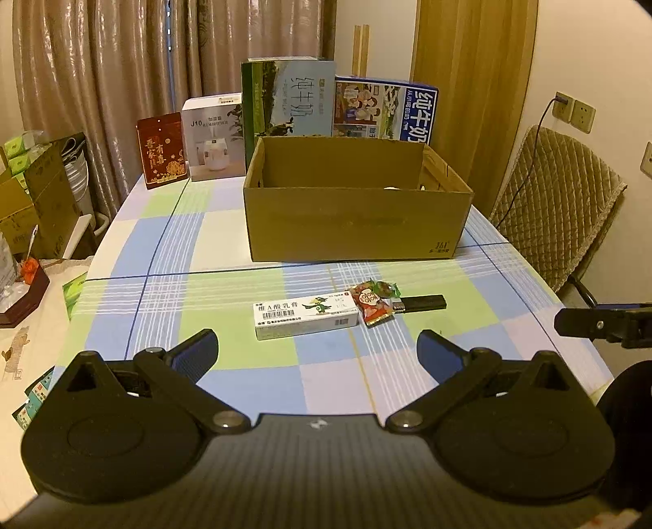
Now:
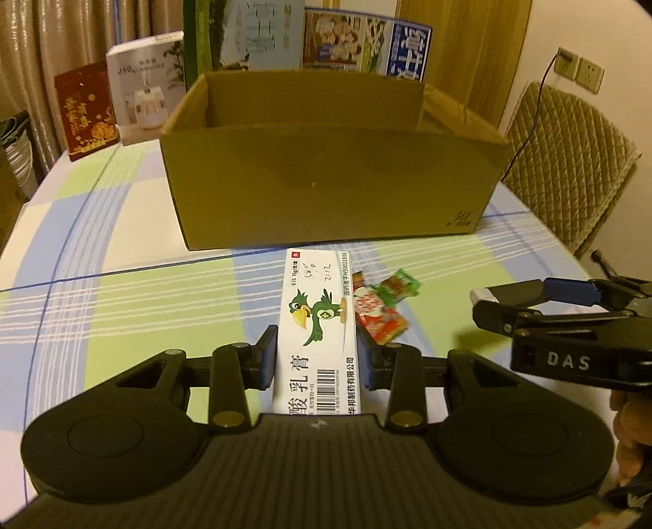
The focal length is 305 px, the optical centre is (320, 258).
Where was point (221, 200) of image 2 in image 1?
[278, 230]
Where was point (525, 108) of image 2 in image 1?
[527, 151]
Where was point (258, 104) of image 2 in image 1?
[301, 161]
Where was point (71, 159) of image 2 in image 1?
[148, 187]
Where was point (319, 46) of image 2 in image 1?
[346, 110]
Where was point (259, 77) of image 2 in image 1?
[301, 142]
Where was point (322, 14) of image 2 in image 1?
[349, 83]
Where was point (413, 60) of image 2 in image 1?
[422, 118]
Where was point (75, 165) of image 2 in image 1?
[153, 192]
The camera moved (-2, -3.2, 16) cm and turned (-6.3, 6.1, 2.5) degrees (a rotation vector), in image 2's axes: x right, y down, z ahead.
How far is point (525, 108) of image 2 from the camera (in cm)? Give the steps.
Same point in image 1: (527, 151)
Lens distortion: too large to triangulate
Depth ≈ 68.0 cm
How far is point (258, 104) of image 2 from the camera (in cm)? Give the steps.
Same point in image 1: (301, 161)
Lens distortion: too large to triangulate
Depth ≈ 38.2 cm
